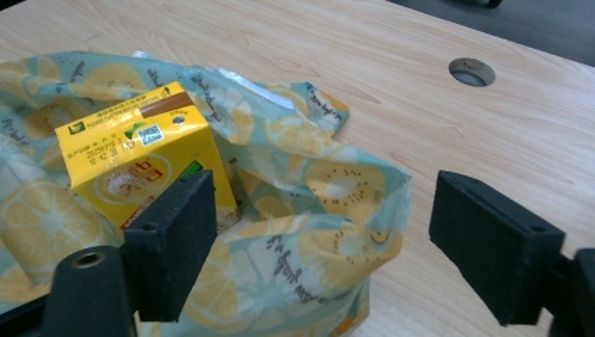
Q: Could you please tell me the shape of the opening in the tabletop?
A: Round, like a circle
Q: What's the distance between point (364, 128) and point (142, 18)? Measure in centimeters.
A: ~32.5 cm.
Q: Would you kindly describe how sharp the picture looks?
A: Slightly soft and a little grainy
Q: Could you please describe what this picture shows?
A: A yellow box rests on a fruit-patterned bag on a light wood-grain table, with dark gripper fingers in the foreground.
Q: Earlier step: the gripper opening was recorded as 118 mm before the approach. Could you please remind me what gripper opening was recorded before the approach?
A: The recorded gripper opening was 118 mm.
